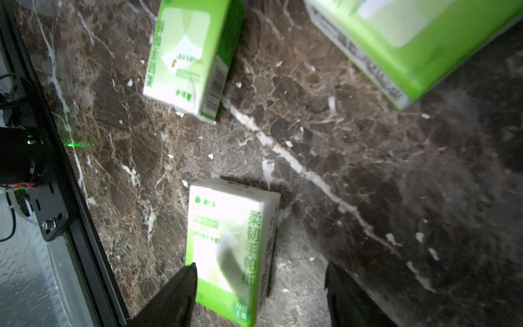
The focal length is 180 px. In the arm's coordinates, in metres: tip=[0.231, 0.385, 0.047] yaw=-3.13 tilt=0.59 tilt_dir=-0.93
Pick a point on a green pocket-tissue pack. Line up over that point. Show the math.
Green pocket-tissue pack: at (228, 241)
Where the gripper would land: (267, 261)
Offset right in the picture ~ -0.022 m
Offset up in the picture ~ 0.011 m
Picture right, in the arm's axes = (cos(yaw), sin(yaw)) = (cos(-3.13), sin(-3.13)) = (-1.000, -0.012)
Picture up, in the arm's axes = (-sin(yaw), cos(yaw)) = (0.012, -1.000)
Move = offset right * picture right + offset up * picture up = -0.022 * (-1.000, -0.012) + 0.011 * (0.012, -1.000) = (0.022, -0.011) m
Target = tip + move = (0.231, 0.385) + (0.022, -0.011) = (0.253, 0.374) m
Distance to move = sqrt(0.022**2 + (-0.011)**2) = 0.025 m
Lined up before moving (within 0.02 m)? 0.025 >= 0.02, so no
